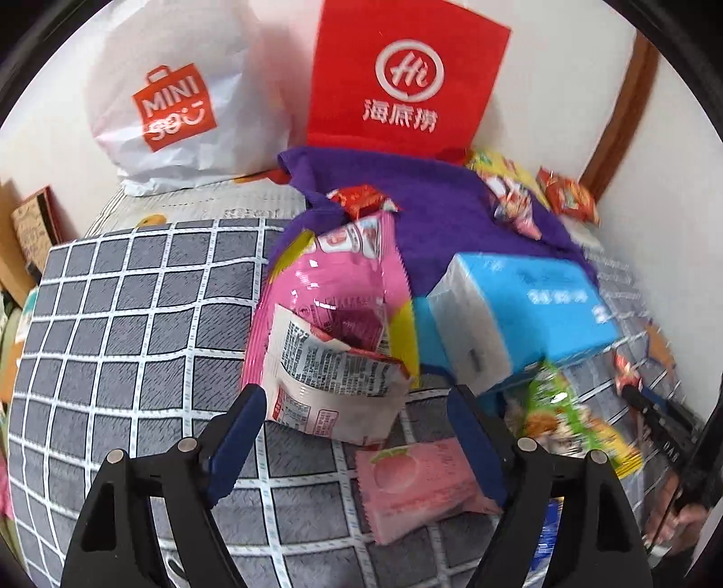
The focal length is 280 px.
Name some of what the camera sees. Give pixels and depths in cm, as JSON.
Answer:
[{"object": "small pink peach packet", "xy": [416, 484], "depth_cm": 12.0}, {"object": "pink bag", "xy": [335, 326], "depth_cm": 12.6}]

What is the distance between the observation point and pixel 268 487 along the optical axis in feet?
0.396

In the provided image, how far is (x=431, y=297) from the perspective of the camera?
0.676 ft

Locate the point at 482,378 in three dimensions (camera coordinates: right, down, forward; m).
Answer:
(0.075, 0.038, 0.151)

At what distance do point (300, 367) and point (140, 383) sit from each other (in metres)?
0.116

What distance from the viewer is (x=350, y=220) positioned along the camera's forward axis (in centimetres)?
23.3

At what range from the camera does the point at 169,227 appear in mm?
201

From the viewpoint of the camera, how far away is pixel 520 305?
0.149 m

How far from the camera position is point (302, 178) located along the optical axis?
241 mm

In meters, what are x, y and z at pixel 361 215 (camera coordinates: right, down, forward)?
(0.004, -0.089, 0.241)

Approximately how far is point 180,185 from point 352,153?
0.221 meters

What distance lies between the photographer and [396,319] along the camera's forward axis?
13.9 cm

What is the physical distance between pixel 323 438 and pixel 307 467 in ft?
0.064

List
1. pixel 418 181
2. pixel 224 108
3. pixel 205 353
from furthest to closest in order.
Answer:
1. pixel 418 181
2. pixel 224 108
3. pixel 205 353

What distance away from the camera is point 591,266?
0.248 meters

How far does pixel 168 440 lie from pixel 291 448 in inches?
2.89

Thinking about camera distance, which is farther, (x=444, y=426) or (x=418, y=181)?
(x=418, y=181)

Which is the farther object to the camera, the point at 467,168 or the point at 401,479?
the point at 467,168
